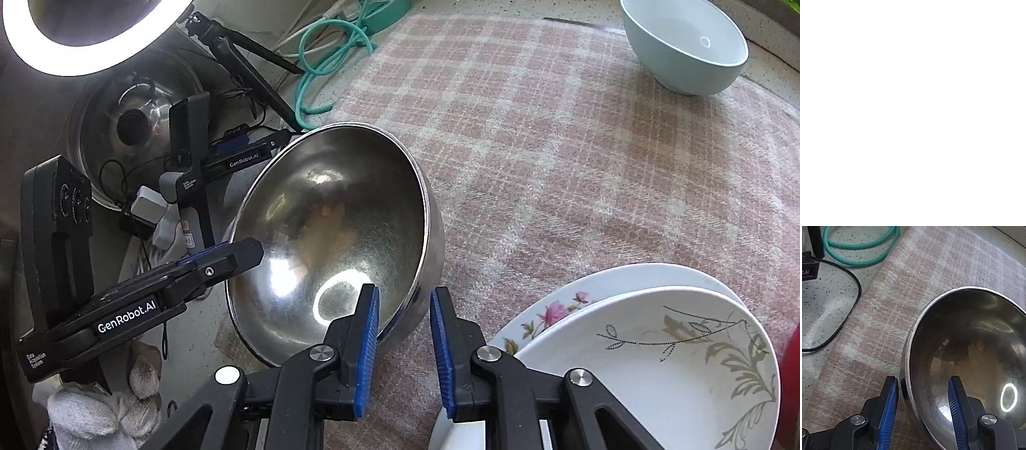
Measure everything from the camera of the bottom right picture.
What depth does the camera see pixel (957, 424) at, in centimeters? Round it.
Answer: roughly 9 cm
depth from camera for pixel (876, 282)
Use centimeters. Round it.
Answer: roughly 21 cm
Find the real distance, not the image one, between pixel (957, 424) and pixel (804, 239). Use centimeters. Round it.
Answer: roughly 28 cm
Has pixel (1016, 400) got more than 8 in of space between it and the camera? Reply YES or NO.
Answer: NO
